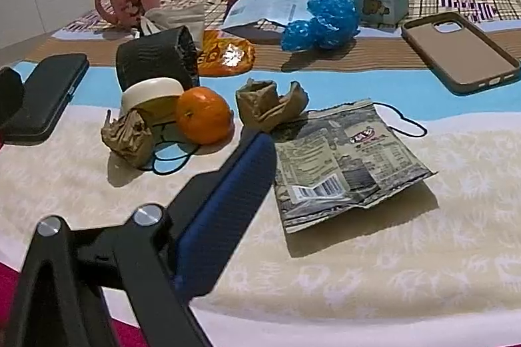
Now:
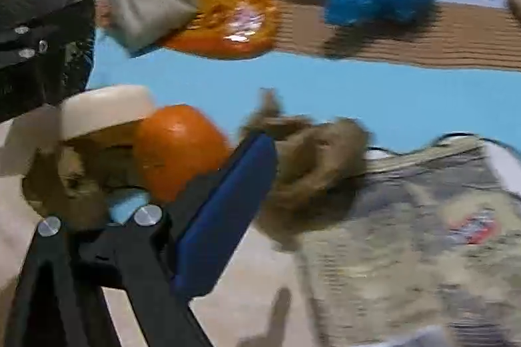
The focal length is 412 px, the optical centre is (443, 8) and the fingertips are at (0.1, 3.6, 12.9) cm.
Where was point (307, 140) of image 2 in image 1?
[271, 90]
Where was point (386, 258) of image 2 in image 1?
[314, 152]
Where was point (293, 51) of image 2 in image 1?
[264, 69]
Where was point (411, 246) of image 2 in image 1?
[327, 144]
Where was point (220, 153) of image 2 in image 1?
[225, 110]
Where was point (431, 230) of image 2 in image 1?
[338, 136]
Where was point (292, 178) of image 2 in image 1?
[264, 110]
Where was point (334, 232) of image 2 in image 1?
[286, 144]
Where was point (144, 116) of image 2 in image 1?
[180, 94]
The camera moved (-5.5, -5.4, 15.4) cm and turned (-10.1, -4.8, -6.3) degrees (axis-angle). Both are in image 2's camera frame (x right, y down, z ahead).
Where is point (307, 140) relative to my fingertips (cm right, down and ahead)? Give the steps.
In image 1: (271, 90)
Lens distortion: large, but it has little effect on this depth
Corrected for the turn = (271, 90) rotated by (10.1, 4.8, 6.3) degrees = (309, -1)
Parallax in y = -1 - 140 = -141 px
Pixels from centre = -1 - 8 = -9 px
Depth = (focal length · move down - pixels from centre · move ahead) / parallax = (412 · (-5.4) - (-9) · 15.4) / (-141) = (-2224.8 - (-138.6)) / (-141) = -2086.2 / (-141) = 14.8 cm
Right of the camera ≈ -5.3 cm
Down from the camera ≈ 5.1 cm
Offset = (right, down, depth) - fingertips = (-5.3, 5.1, 14.8) - (0.1, 3.6, 12.9) = (-5.4, 1.5, 1.9) cm
Would the fingertips close on that exact spot? no
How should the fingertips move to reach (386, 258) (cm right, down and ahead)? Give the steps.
In image 1: (314, 152)
Lens distortion: too large to triangulate
Estimated depth ≈ 13.5 cm
Right of the camera ≈ -2.2 cm
Down from the camera ≈ 9.5 cm
Offset = (right, down, depth) - fingertips = (-2.2, 9.5, 13.5) - (0.1, 3.6, 12.9) = (-2.3, 5.9, 0.6) cm
Would the fingertips close on that exact spot? no
